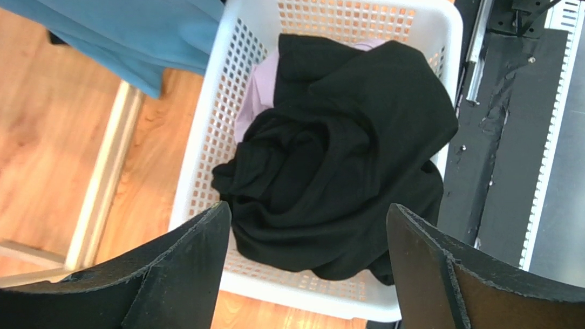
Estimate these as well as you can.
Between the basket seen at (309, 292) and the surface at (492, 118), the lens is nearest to the basket seen at (309, 292).
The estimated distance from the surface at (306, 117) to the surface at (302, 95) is 2.0 inches.
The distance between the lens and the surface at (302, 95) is 14.2 inches.
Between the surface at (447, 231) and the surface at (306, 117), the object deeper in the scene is the surface at (447, 231).
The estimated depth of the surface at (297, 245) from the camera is 13.4 inches.
